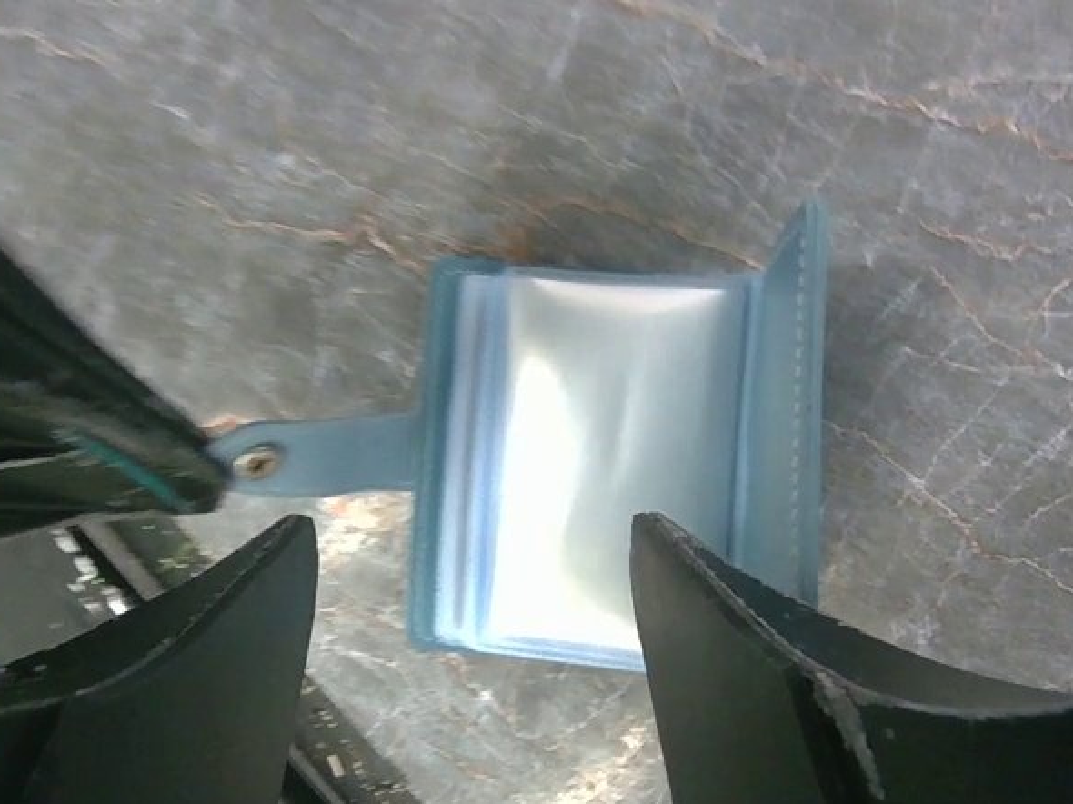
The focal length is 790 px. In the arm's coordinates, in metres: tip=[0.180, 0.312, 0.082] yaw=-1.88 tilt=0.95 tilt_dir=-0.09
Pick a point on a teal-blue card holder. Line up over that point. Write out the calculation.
Teal-blue card holder: at (604, 464)
Going straight down, the gripper lands at: (536, 514)
Error right in the image ≈ 0.016 m
Error up in the image ≈ 0.012 m
Image right, in the arm's axes = (cos(yaw), sin(yaw)) = (cos(-1.88), sin(-1.88)) = (-0.304, -0.953)
Image up, in the arm's axes = (-sin(yaw), cos(yaw)) = (0.953, -0.304)
Move = error right × image right + error up × image up = 0.016 × (-0.304, -0.953) + 0.012 × (0.953, -0.304) = (0.007, -0.019) m
New position = tip + move = (0.180, 0.312) + (0.007, -0.019) = (0.187, 0.293) m
Distance to move = √(0.007² + (-0.019)²) = 0.02025 m
Lined up already (within 0.02 m)? 0.02025 ≥ 0.02, so no
